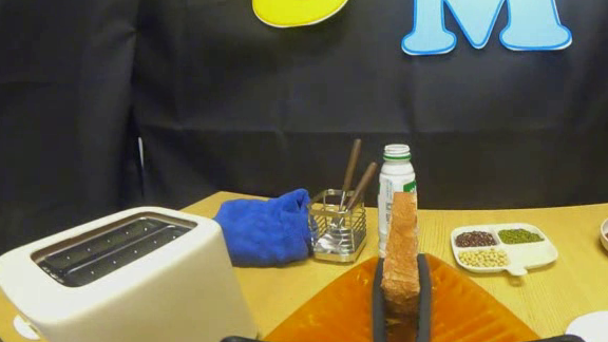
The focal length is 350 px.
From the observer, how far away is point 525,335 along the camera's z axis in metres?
0.07

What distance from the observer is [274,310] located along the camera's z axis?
409 millimetres

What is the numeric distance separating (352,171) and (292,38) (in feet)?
1.28

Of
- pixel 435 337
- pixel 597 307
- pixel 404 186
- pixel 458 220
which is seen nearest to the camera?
pixel 435 337

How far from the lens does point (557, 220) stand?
525 millimetres

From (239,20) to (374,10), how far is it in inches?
13.59

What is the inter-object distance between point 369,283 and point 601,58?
0.70m

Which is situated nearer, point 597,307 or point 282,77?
point 597,307

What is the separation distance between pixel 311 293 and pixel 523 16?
67.1 centimetres

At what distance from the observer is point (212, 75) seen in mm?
840

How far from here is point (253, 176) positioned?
85.9 centimetres

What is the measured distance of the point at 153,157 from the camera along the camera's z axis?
39.92 inches

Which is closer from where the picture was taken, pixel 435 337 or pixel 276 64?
pixel 435 337

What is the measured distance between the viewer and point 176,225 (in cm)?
29.9

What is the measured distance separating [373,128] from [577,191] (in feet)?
1.54

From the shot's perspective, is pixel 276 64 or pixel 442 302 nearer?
pixel 442 302

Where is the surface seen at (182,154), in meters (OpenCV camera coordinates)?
(-0.354, -0.041, 0.955)

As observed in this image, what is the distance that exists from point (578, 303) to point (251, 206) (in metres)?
0.52

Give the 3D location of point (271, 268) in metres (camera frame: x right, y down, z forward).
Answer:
(-0.057, 0.173, 0.522)

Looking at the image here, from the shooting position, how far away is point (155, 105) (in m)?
0.95

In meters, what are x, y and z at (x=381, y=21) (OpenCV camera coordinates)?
(0.147, -0.353, 0.639)

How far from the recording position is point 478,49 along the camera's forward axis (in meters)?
0.56

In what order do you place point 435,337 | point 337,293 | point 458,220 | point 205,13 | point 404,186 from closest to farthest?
1. point 435,337
2. point 337,293
3. point 404,186
4. point 458,220
5. point 205,13
